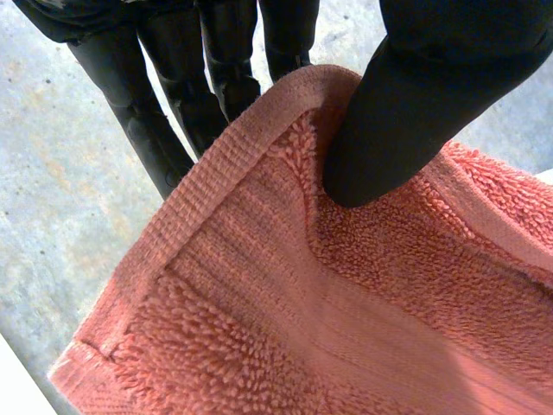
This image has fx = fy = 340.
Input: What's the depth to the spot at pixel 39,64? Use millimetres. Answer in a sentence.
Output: The depth of the spot at pixel 39,64 is 634 mm.
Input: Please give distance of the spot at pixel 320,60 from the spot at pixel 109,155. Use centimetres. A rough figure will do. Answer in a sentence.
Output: Taking depth into account, the spot at pixel 320,60 and the spot at pixel 109,155 are 50 cm apart.
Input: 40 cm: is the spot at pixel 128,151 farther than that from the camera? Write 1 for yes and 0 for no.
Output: 1
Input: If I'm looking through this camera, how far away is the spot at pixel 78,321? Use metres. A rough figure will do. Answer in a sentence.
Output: In camera coordinates, the spot at pixel 78,321 has a depth of 0.63 m.
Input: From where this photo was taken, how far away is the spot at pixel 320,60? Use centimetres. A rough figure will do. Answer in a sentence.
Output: The distance between the lens and the spot at pixel 320,60 is 78 cm.
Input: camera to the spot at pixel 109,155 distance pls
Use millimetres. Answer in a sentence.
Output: From the viewpoint of this photo, the spot at pixel 109,155 is 654 mm away.
